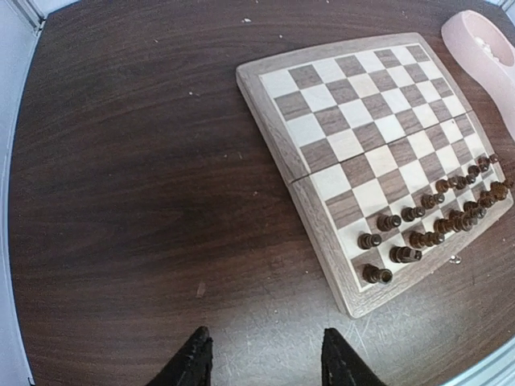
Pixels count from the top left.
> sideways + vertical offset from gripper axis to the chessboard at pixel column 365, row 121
104 millimeters right, 54 millimeters up
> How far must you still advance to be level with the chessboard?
216 millimeters
